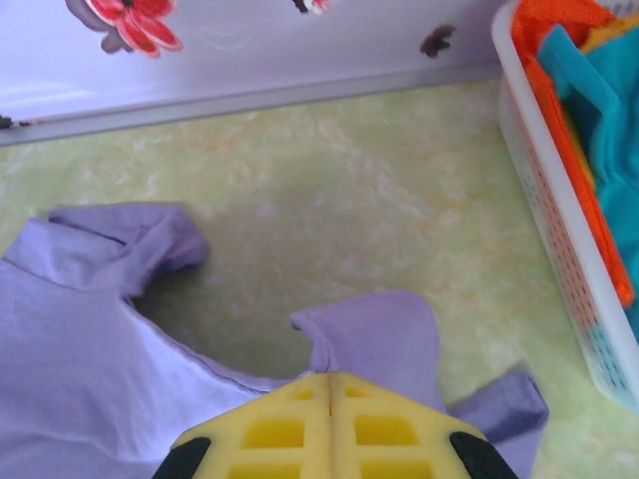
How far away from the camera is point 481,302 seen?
0.337 m

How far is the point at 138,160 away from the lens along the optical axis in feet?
1.304

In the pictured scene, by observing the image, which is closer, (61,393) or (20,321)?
(61,393)

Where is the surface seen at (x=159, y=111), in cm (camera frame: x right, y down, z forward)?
(-17.6, -13.9, 41.8)

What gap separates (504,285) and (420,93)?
0.215m

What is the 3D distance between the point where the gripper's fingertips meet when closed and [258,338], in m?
0.254

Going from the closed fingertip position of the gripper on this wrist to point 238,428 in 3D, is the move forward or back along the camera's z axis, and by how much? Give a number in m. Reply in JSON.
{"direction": "back", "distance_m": 0.026}

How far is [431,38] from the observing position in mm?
398

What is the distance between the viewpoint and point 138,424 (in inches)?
11.80

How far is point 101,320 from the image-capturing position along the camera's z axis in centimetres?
33.1

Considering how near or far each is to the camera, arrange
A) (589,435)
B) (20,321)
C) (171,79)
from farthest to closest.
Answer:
1. (171,79)
2. (20,321)
3. (589,435)

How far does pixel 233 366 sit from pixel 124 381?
0.087m

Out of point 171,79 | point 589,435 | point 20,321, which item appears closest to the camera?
point 589,435

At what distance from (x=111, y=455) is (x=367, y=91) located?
408 mm

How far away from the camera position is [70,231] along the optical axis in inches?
14.17

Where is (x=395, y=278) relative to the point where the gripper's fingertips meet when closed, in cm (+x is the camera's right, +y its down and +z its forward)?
(6.4, -0.2, 25.4)

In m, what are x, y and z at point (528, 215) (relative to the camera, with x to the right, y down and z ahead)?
(0.193, -0.024, 0.362)

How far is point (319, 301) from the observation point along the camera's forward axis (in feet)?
1.128

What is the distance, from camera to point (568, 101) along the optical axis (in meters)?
0.274

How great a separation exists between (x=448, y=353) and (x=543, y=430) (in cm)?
8.9

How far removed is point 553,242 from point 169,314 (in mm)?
336

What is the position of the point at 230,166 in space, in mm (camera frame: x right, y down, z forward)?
(-93, -74, 391)

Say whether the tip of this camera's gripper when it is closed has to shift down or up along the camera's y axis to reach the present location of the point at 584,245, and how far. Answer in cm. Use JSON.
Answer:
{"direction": "up", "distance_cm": 3.3}

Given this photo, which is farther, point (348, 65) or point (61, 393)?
point (348, 65)

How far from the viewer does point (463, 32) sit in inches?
15.48

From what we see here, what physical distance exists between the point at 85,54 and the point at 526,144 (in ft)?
1.333

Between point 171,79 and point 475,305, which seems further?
point 171,79
